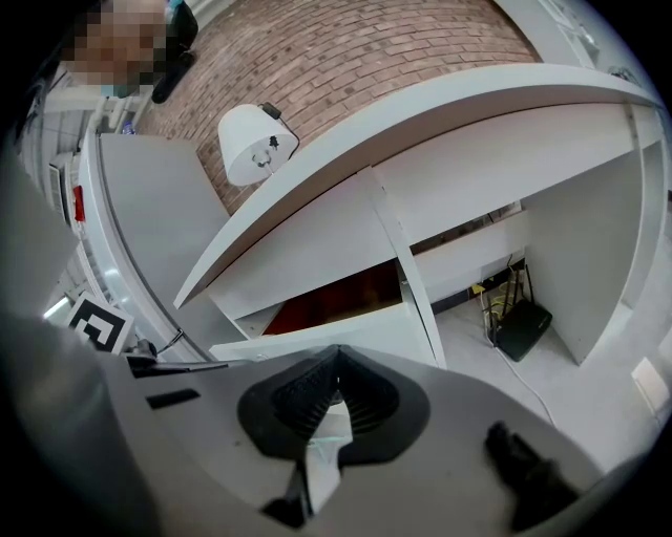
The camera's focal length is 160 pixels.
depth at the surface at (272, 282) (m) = 0.182
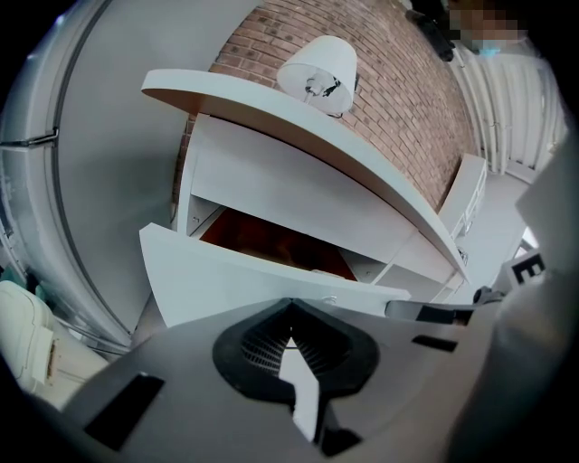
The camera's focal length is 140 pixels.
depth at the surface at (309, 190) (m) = 0.134
